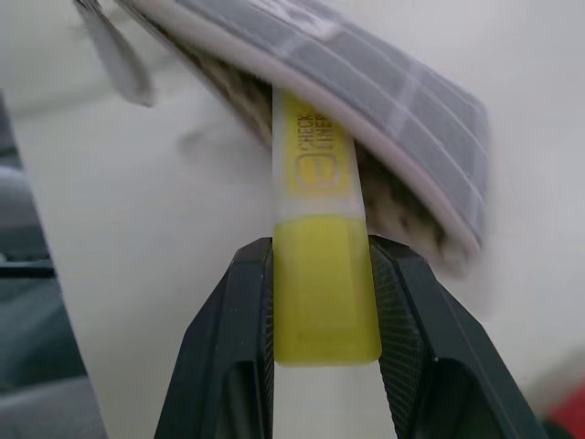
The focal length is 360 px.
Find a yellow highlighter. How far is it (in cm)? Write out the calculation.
Pixel: (320, 247)
Edge pixels: (274, 229), (365, 228)
Span in pixels = sqrt((365 - 274)^2 + (229 - 228)^2) = 91 px
True span ≈ 2.3 cm
Depth = focal length * true span / span in pixels = 360 * 2.3 / 91 = 9.1 cm
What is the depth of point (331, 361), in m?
0.076
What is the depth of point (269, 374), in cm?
6.5
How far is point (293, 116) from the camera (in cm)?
10.9
